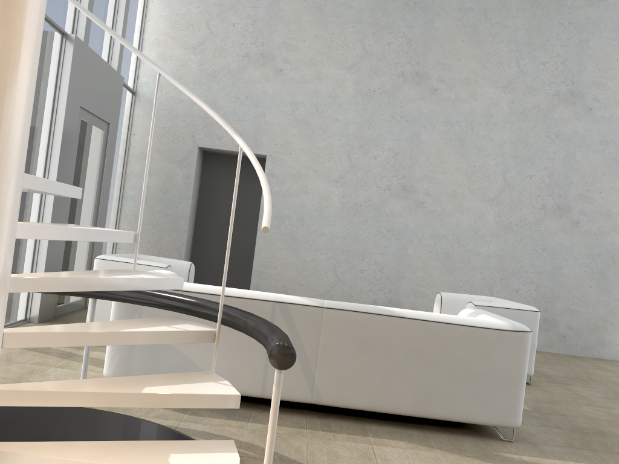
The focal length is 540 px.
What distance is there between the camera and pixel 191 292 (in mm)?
3237

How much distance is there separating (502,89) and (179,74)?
4.23m

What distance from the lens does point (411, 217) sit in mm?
6993

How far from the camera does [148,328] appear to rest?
2340mm

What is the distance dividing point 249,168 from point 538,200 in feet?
12.6

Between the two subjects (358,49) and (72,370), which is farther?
(358,49)

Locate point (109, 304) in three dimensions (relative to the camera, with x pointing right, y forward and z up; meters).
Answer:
(-1.74, 4.68, -0.64)

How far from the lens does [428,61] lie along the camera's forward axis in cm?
702

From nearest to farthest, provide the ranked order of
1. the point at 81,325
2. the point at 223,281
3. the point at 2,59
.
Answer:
1. the point at 2,59
2. the point at 81,325
3. the point at 223,281

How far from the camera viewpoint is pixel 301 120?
7001mm

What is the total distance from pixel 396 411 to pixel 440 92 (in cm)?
492

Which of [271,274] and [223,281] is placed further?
[271,274]

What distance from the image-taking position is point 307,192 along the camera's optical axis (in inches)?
275

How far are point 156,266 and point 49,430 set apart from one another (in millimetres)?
1889

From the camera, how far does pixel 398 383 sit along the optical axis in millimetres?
3236

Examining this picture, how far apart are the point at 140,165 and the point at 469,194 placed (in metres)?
4.31

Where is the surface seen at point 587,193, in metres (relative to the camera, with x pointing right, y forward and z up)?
(3.64, 7.01, 0.50)

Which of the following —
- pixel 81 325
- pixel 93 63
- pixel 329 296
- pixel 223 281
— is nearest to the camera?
pixel 81 325

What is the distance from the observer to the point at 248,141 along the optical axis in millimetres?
6990

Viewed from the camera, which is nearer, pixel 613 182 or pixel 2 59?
pixel 2 59

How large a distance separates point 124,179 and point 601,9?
6629 mm

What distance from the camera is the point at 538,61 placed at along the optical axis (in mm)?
7030

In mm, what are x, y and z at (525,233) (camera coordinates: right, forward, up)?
(2822, 7000, -20)
